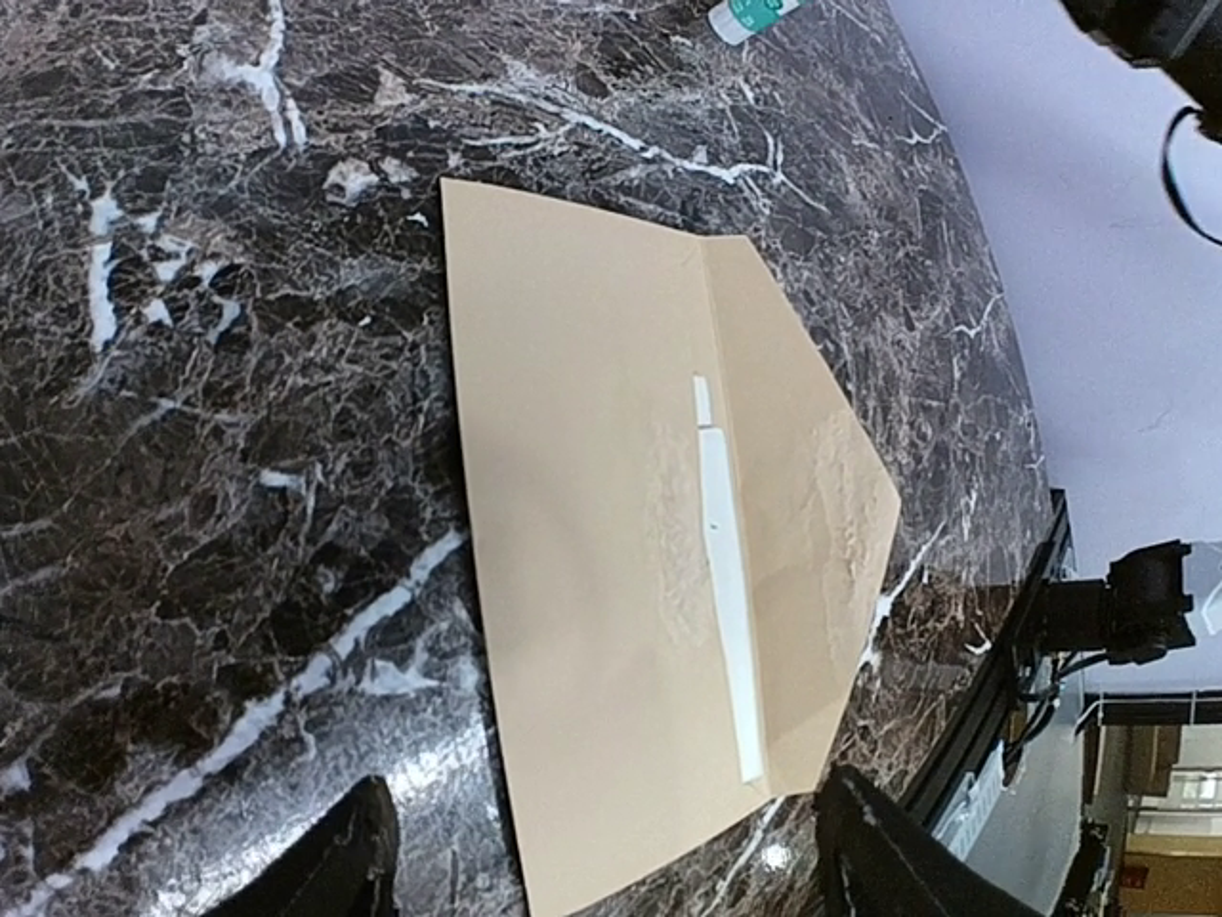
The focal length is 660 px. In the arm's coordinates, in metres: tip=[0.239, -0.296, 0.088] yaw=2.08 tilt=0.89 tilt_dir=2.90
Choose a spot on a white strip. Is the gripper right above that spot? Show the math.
White strip: at (726, 612)
Spot straight below the gripper: (412, 726)
Gap right in the image ≈ 0.110 m
Gap up in the image ≈ 0.025 m
Image right, in the arm's axes = (cos(yaw), sin(yaw)) = (cos(2.08), sin(2.08)) = (-0.487, 0.873)
Image up, in the arm's axes = (-sin(yaw), cos(yaw)) = (-0.873, -0.487)
Move = gap right * image right + gap up * image up = 0.110 * (-0.487, 0.873) + 0.025 * (-0.873, -0.487) = (-0.075, 0.084) m
Target = tip + move = (0.239, -0.296) + (-0.075, 0.084) = (0.164, -0.212) m
Length of the move = sqrt((-0.075)^2 + 0.084^2) = 0.113 m
Lined up (within 0.02 m)? 0.113 >= 0.02, so no
